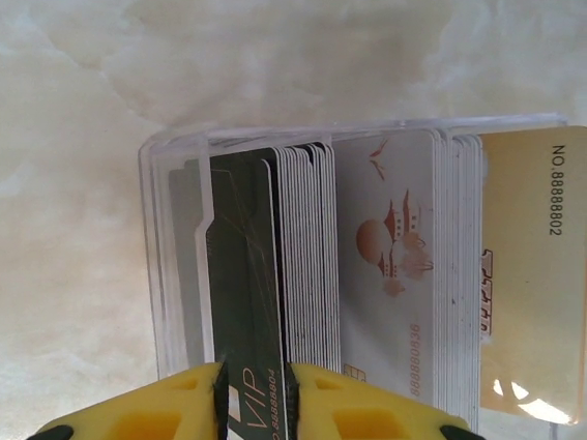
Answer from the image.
Seen from behind a backlit sign showing this photo, does the dark VIP card at (240, 234) appear to the right or left of the tan card at (535, 196)?
right
Shifting the tan card at (535, 196) which way, left or right in the camera view, would widen the horizontal gap between it and the dark VIP card at (240, 234)?
right
